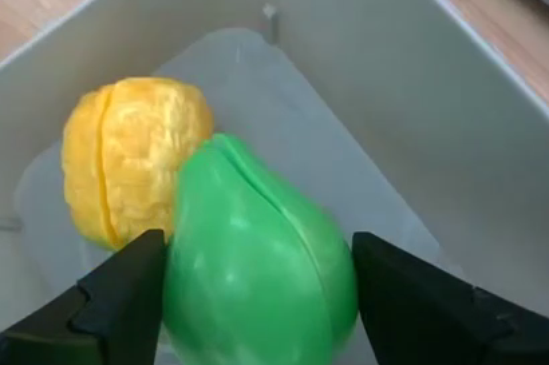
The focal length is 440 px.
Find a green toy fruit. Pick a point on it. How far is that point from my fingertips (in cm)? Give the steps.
Where the fingertips would meet: at (268, 256), depth ≈ 11.0 cm
Green toy fruit: at (259, 298), depth ≈ 8.9 cm
Ahead = object depth - fingertip depth = 8.9 - 11.0 = -2.1 cm
Right of the fingertips ≈ -0.4 cm
Down from the fingertips ≈ 0.5 cm
Total distance = √(ahead² + right² + down²) = √((-2.1)² + (-0.4)² + 0.5²) = 2.2 cm
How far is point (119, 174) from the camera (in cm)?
11.9
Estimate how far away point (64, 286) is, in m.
0.16
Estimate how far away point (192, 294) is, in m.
0.09
